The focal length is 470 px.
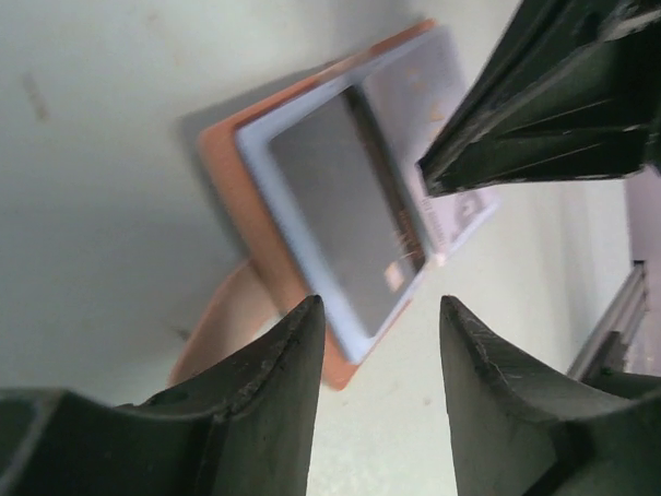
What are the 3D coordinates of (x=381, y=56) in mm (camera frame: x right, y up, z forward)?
(22, 81, 197)

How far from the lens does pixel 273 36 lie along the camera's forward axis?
0.168 metres

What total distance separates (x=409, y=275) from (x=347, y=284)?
1.51 inches

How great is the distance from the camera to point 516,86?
0.472 ft

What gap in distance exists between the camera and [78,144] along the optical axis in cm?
12.3

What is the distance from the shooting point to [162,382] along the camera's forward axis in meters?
0.136

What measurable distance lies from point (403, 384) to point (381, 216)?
8.1 centimetres

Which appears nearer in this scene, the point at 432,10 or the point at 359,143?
the point at 359,143

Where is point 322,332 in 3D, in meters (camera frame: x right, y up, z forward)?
(-0.002, -0.025, 0.137)

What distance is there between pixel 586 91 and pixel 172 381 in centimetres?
15.8

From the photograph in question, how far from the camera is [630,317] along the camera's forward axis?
1.830 ft

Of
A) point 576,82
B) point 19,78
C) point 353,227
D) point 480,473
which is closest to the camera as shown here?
point 480,473

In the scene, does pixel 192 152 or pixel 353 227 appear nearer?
pixel 192 152

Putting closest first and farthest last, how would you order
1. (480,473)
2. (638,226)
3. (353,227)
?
(480,473) < (353,227) < (638,226)

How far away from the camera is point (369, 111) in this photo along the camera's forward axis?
18.7cm

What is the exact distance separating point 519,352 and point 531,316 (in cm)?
26.1

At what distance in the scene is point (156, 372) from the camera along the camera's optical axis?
135mm

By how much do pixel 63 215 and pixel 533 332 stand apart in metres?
0.308

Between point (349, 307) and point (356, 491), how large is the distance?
0.259 feet

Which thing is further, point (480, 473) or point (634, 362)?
point (634, 362)

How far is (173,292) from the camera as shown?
0.139 meters

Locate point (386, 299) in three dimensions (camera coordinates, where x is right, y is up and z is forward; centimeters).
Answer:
(2.3, -2.1, 19.1)

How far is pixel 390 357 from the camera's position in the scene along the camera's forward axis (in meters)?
0.209
